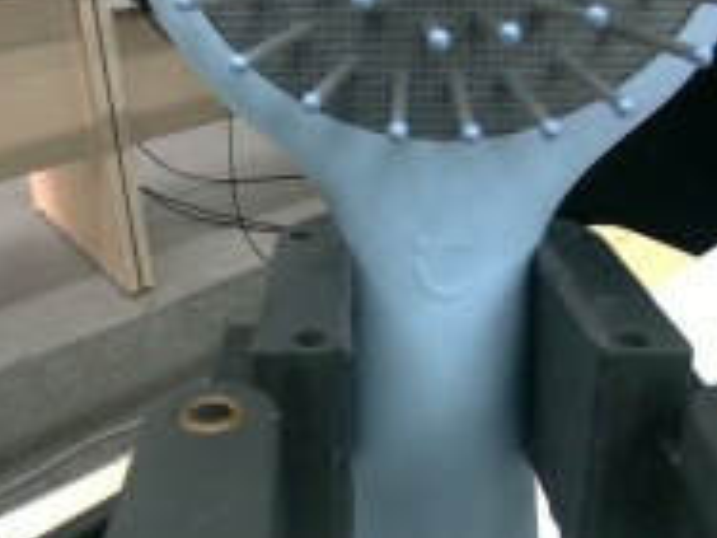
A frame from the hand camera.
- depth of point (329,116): 0.087 m.
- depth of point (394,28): 0.083 m.
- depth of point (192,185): 2.224 m.
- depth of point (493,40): 0.083 m.
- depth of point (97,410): 1.484 m.
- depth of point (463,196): 0.088 m.
